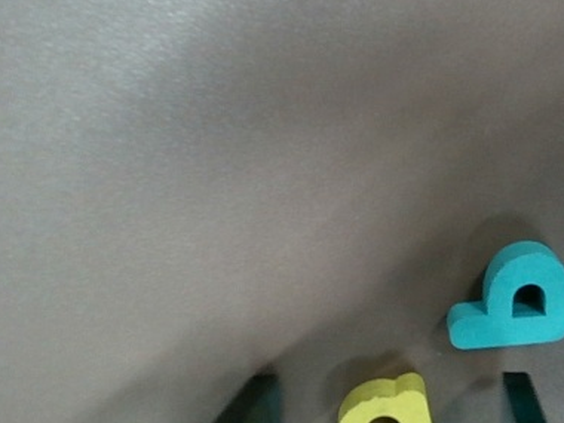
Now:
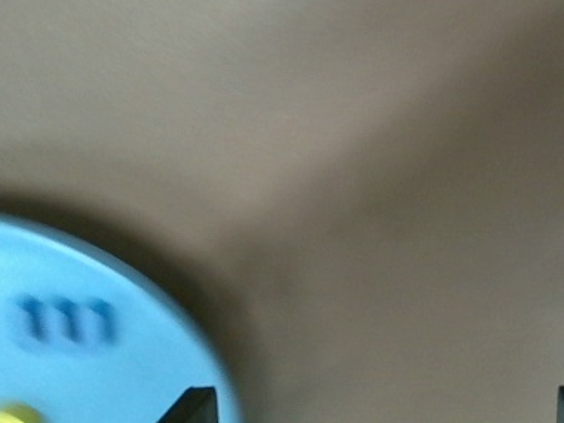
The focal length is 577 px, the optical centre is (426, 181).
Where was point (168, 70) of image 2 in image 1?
out of view
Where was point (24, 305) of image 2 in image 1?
out of view
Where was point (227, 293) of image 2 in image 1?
out of view
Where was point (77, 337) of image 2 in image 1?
out of view
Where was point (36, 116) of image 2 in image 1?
out of view
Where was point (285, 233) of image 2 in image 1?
out of view
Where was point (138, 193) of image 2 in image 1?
out of view
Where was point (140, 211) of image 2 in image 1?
out of view
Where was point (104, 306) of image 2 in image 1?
out of view
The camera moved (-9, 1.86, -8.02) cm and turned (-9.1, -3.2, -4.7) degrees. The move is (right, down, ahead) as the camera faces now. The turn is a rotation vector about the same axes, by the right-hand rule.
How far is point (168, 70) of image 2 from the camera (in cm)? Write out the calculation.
In image 1: out of view, so can't triangulate
Estimated depth ≈ 20.9 cm
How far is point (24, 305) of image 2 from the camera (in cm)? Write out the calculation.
In image 1: out of view, so can't triangulate
Estimated depth ≈ 23.8 cm
